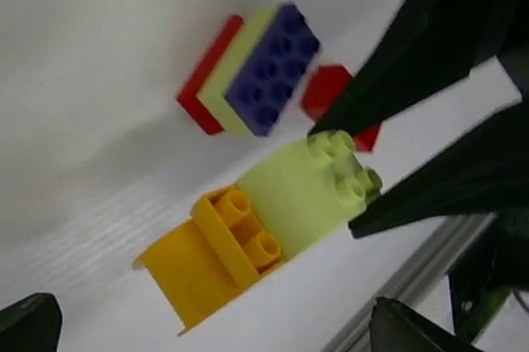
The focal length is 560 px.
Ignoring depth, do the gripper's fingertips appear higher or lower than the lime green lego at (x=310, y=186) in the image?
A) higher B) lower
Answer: B)
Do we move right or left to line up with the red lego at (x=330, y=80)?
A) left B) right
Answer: B)
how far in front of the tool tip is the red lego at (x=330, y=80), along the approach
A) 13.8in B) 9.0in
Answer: B)
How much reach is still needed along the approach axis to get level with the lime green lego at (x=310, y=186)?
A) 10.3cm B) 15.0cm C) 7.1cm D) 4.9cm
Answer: D)
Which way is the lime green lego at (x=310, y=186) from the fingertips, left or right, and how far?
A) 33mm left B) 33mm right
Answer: B)
